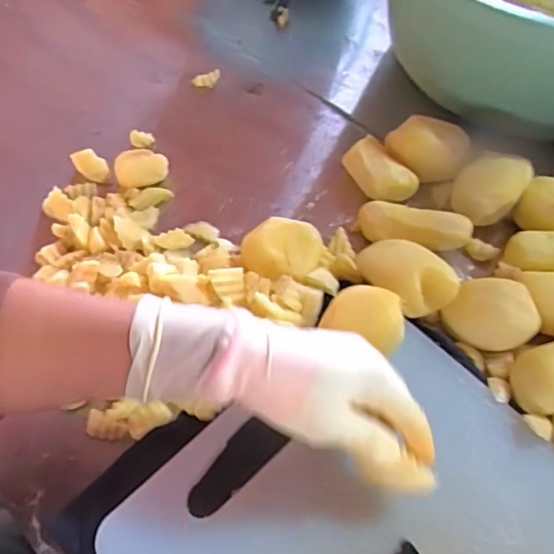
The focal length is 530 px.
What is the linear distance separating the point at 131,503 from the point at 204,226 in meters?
0.239

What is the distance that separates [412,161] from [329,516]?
12.39 inches

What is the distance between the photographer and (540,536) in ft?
1.118

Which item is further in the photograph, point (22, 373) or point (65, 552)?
point (65, 552)

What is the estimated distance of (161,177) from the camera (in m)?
0.503

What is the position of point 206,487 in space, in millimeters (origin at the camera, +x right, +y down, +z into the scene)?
(-47, 143, 359)

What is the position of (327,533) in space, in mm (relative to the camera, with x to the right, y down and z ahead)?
(33, 166, 343)

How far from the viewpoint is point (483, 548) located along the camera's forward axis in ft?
1.106

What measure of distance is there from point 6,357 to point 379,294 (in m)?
0.244

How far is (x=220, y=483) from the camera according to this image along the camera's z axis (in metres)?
0.361

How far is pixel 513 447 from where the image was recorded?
368mm

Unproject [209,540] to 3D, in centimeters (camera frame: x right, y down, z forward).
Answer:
(-4.4, 17.2, 34.5)

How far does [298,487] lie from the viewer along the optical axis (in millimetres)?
356

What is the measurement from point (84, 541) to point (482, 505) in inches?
10.32

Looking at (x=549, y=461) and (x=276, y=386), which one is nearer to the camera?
(x=276, y=386)

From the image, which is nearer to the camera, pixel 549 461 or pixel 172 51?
pixel 549 461

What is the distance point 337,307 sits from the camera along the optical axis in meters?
0.393

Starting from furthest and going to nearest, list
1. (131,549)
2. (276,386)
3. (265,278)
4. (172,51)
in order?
1. (172,51)
2. (265,278)
3. (131,549)
4. (276,386)

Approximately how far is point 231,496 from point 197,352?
13.6cm

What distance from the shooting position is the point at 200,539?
345 millimetres

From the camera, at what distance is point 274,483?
1.176 feet

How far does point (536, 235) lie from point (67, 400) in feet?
1.219

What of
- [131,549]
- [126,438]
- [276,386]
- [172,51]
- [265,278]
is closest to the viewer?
[276,386]
